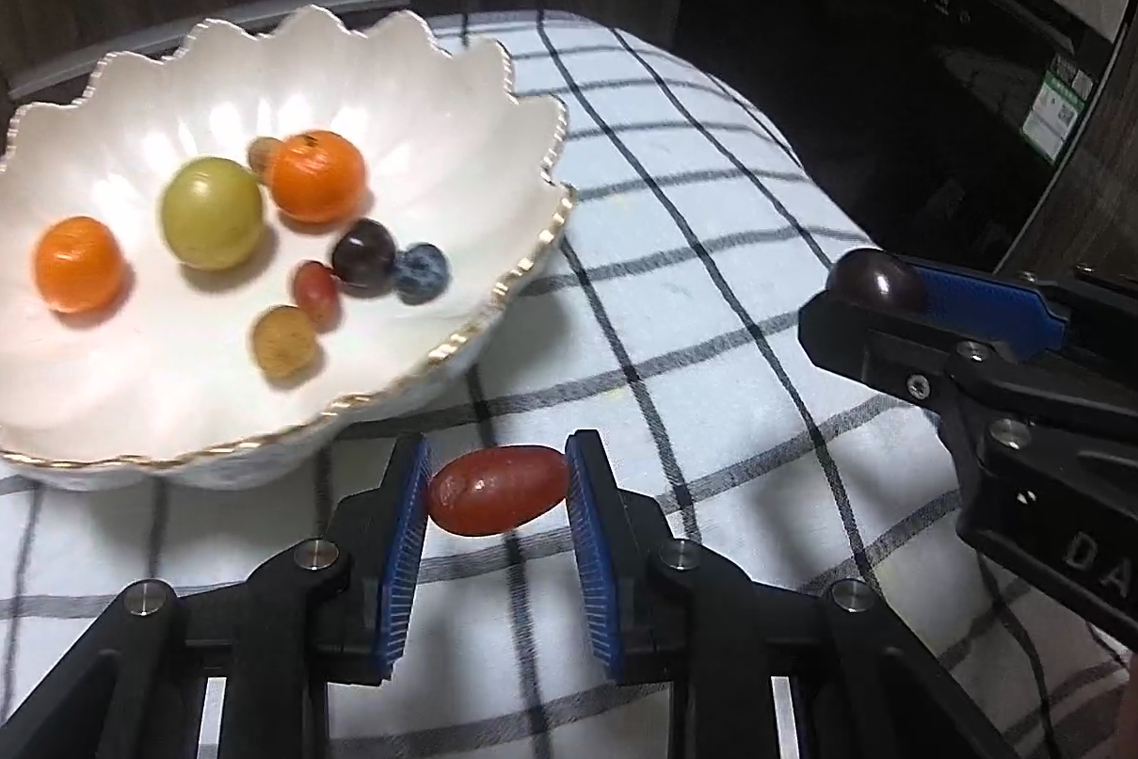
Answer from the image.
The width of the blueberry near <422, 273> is 0.022 m.
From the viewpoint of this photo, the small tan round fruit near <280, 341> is 0.185 m away.
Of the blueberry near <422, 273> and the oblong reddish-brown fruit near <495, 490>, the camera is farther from the blueberry.
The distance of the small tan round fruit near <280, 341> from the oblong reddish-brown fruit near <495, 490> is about 0.106 m.
